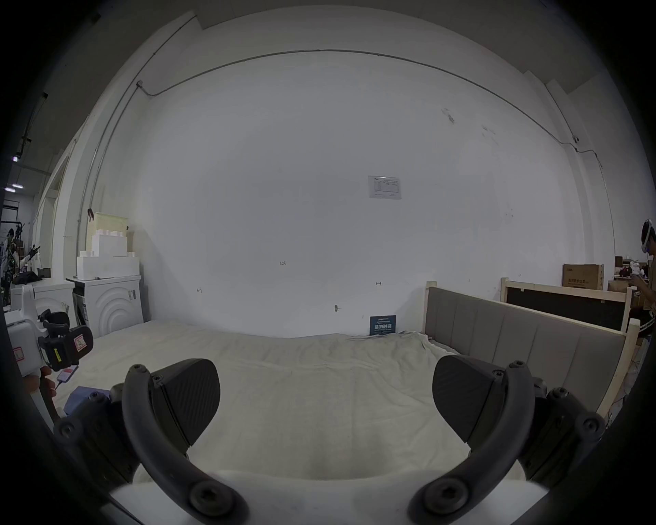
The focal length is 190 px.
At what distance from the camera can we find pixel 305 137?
3.891 feet

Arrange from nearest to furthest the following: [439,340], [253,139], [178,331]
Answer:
[439,340] → [178,331] → [253,139]

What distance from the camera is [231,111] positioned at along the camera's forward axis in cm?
116.2

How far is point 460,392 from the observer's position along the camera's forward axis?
0.189 ft

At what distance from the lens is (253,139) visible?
46.24 inches

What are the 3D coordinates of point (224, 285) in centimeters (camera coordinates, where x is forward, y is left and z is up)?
(118.7, 70.2, -15.3)

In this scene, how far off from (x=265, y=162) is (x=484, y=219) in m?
1.74

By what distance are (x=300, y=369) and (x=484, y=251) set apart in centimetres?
153.6

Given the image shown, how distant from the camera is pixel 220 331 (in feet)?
3.85

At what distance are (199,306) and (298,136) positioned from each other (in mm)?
1415

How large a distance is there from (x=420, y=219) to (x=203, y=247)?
1.52 meters

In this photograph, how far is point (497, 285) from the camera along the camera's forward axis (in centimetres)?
121.0

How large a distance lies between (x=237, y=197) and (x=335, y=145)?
76.4 cm

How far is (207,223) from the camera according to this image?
1182 mm

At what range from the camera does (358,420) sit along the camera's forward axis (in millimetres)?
439

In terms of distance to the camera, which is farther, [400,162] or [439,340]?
[400,162]

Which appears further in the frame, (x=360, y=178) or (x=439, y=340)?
(x=360, y=178)

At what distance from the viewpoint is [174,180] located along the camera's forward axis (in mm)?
1169

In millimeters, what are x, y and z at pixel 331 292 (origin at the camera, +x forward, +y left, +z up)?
(1201, -20, -186)

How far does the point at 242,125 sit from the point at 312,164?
2.272 ft

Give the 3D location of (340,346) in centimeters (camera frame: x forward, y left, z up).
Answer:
(98.9, -6.7, -45.3)

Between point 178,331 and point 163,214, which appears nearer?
point 178,331

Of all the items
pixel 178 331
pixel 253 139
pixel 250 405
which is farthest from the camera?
pixel 253 139
